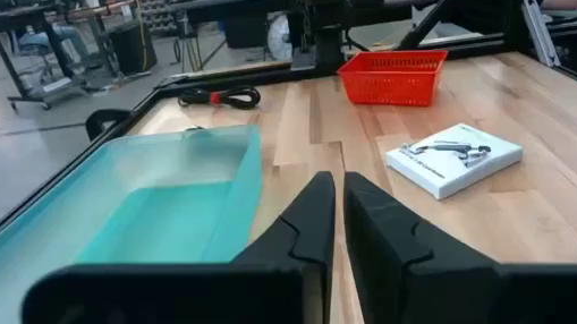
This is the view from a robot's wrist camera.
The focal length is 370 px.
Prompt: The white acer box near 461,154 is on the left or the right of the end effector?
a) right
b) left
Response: a

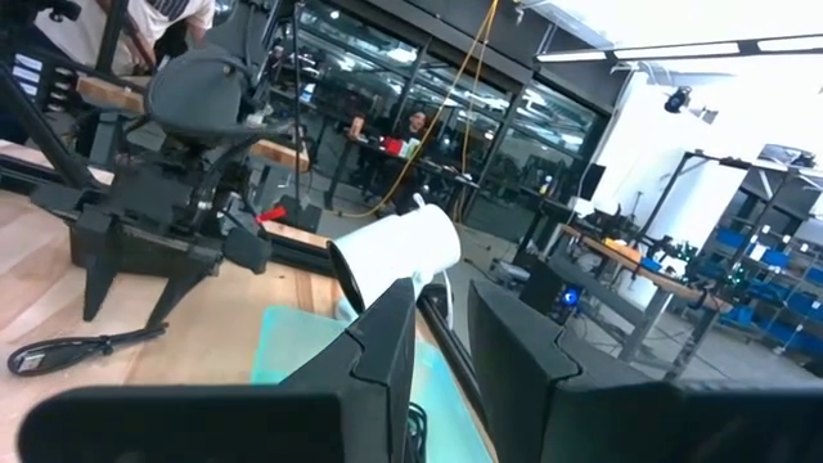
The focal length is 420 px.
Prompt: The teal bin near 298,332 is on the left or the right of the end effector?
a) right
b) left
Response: b

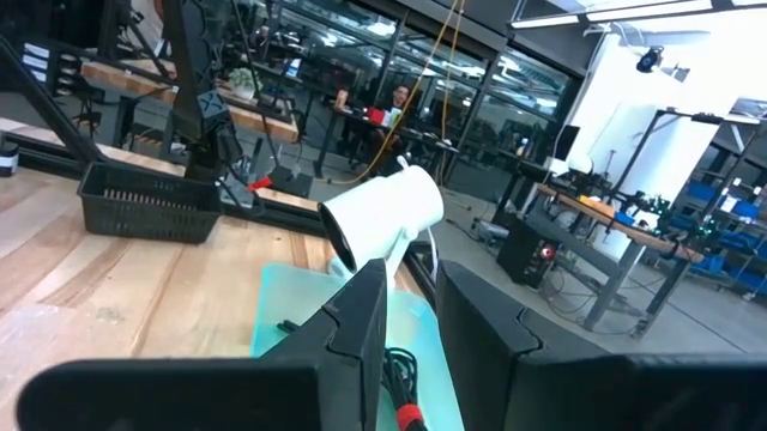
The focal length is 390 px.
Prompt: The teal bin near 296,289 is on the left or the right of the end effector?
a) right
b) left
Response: b

